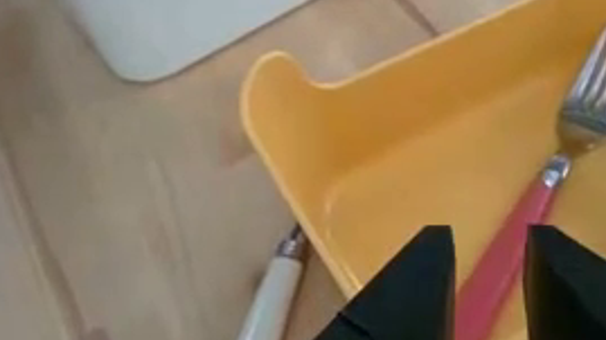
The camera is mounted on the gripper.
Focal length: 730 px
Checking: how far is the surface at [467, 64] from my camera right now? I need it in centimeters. That's 31.4 centimeters.
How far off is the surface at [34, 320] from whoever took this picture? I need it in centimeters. Roughly 31.6 centimeters.
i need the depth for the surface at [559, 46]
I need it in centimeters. Roughly 33.2 centimeters.
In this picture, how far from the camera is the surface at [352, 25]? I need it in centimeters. Estimated at 39.5 centimeters.
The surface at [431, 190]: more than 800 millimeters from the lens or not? nope
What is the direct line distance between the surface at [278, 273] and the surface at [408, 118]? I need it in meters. 0.087 meters
